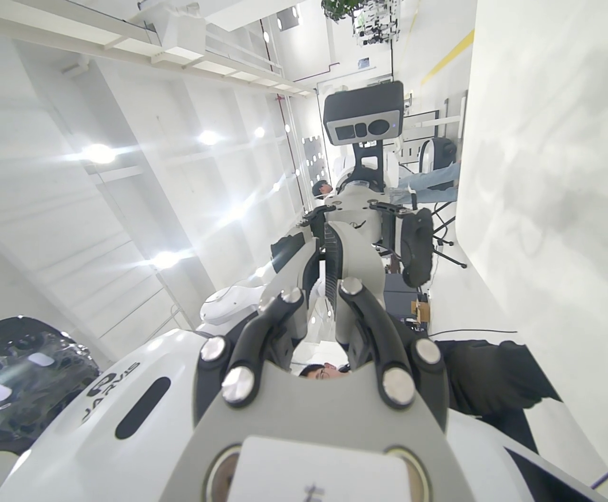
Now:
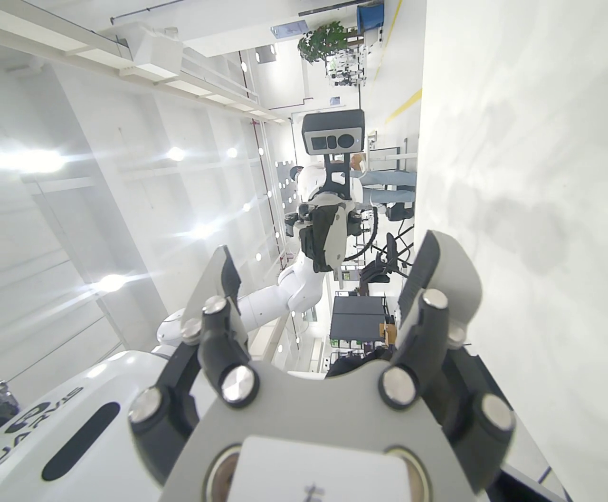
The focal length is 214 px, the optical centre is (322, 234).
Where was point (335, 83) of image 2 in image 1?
[364, 42]
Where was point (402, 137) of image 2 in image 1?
[442, 98]
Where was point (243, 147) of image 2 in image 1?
[270, 125]
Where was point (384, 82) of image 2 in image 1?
[421, 32]
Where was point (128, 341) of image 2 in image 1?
[184, 309]
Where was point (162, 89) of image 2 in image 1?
[190, 72]
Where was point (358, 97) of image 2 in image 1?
[391, 55]
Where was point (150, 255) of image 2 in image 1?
[195, 235]
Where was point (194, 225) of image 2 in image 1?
[229, 206]
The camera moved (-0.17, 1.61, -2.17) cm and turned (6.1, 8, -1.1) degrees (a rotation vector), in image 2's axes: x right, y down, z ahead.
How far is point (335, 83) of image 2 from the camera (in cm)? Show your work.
Match in image 1: (364, 42)
Lens distortion: small
Without the rotation = (364, 42) rotated by (-6.1, -8, 1.1) degrees = (335, 83)
Disparity in x = 335 - 335 = 0 px, too small to triangulate
Depth ≈ 583.8 cm
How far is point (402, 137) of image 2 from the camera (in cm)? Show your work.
Match in image 1: (442, 98)
Lens distortion: small
Without the rotation = (442, 98) rotated by (-6.1, -8, 1.1) degrees = (402, 137)
Disparity in x = 402 - 402 = 0 px, too small to triangulate
Depth ≈ 316.8 cm
